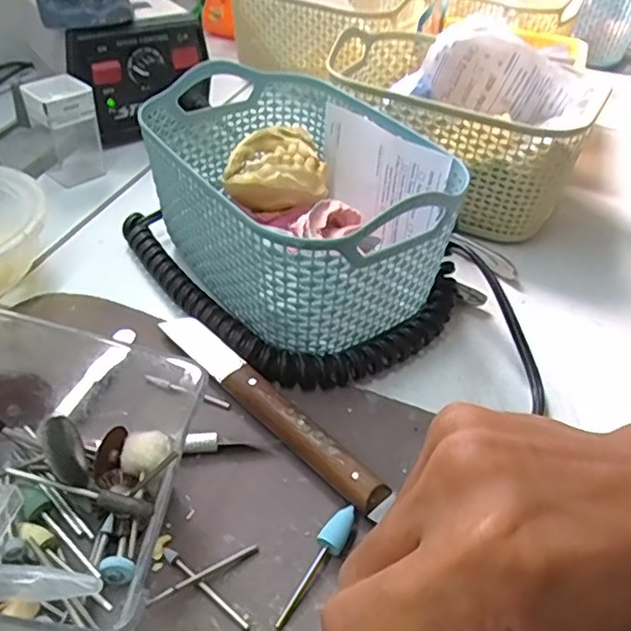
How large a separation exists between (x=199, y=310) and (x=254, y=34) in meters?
0.326

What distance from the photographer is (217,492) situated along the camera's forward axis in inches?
9.80

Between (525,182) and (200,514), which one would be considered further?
(525,182)

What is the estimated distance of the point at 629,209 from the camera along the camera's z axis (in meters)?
0.436

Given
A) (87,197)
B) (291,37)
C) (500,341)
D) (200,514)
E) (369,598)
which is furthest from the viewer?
(291,37)

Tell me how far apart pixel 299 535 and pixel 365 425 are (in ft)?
0.204

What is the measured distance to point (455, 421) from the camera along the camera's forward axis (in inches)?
6.90

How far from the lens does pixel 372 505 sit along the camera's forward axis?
0.781ft

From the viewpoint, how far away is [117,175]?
1.397 ft

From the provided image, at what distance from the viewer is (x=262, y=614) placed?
0.701ft

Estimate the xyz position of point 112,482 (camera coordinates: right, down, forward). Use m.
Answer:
(-0.075, 0.062, 0.229)

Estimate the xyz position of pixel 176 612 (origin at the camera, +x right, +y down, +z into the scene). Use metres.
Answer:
(-0.048, 0.103, 0.212)

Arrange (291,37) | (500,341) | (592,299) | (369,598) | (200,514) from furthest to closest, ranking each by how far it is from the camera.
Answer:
(291,37) → (592,299) → (500,341) → (200,514) → (369,598)

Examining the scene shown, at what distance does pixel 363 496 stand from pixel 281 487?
0.036 metres

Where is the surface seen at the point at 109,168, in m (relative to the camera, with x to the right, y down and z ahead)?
(-0.145, -0.104, 0.434)

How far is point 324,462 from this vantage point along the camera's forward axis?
0.819ft

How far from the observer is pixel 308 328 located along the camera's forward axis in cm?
28.2

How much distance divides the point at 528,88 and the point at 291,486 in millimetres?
319

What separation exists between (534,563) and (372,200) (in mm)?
251

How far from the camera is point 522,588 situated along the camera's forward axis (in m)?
0.136

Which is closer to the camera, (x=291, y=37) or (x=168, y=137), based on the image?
(x=168, y=137)

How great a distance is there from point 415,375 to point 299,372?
0.062 metres

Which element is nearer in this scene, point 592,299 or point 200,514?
point 200,514
